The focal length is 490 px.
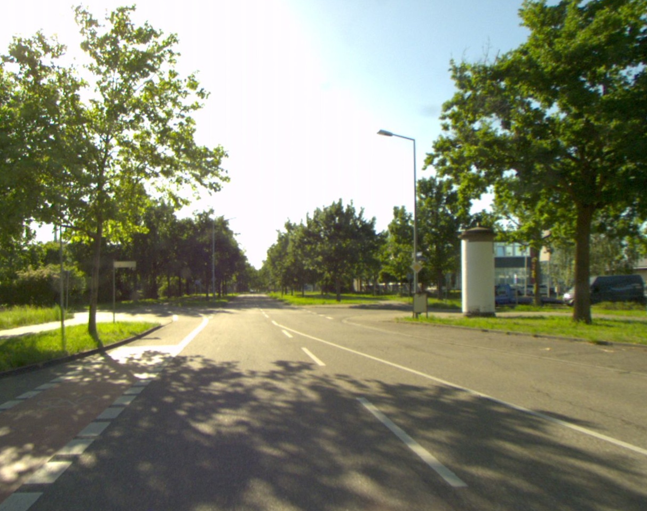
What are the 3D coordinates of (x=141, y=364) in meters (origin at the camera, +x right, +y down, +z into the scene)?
(-4.34, 2.54, 10.70)

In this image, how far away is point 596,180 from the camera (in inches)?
707

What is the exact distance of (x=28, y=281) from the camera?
3602cm

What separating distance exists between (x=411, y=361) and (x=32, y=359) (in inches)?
350

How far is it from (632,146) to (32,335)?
62.8ft

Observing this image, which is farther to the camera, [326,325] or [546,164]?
[326,325]

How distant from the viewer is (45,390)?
787cm

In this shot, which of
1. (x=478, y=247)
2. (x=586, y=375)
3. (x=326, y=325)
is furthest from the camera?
(x=478, y=247)

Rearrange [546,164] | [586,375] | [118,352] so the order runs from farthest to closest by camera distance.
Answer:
1. [546,164]
2. [118,352]
3. [586,375]

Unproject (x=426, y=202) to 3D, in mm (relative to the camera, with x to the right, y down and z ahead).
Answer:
(9263, -4991, 50569)

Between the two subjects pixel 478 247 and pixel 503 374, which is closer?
pixel 503 374

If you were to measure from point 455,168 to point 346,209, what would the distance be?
34337 millimetres

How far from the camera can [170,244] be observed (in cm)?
5425

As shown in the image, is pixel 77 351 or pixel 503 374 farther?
pixel 77 351

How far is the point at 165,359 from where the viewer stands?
11426 millimetres

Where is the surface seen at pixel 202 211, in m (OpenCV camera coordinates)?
(-15.76, -5.53, 60.29)

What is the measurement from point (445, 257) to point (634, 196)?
33.8m

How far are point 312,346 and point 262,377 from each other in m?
4.73

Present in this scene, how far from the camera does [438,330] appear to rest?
19.3m

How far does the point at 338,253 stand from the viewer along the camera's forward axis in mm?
48232

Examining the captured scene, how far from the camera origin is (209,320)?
25.4 m

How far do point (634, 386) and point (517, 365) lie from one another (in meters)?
2.47

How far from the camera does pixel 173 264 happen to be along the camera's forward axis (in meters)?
54.0
